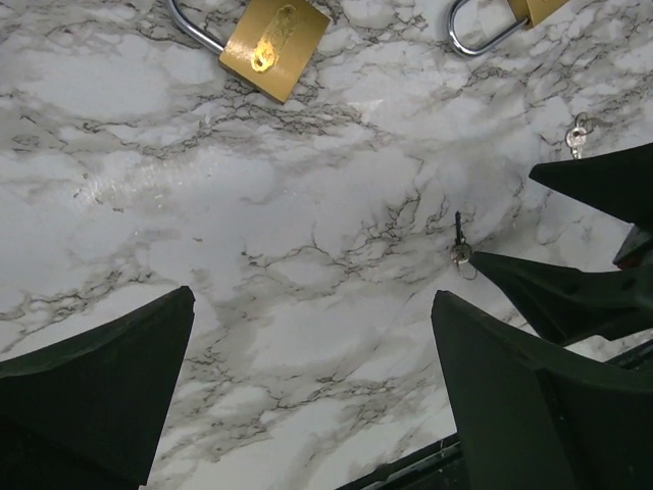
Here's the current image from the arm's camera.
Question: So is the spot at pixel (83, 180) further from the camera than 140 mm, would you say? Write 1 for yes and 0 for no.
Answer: 1

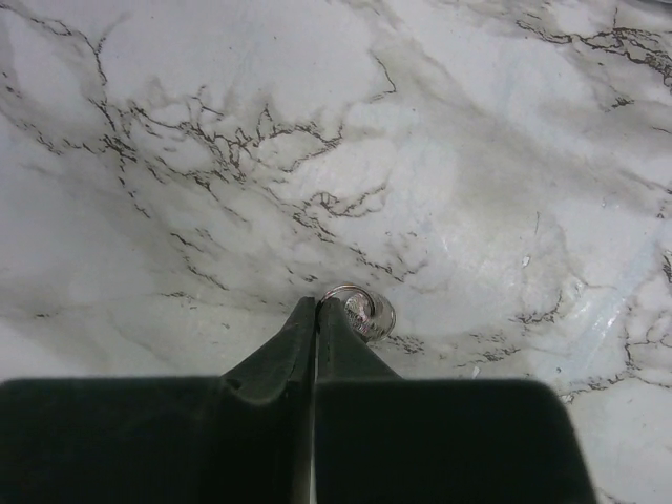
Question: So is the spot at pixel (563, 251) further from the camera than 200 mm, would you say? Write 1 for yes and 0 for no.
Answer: 0

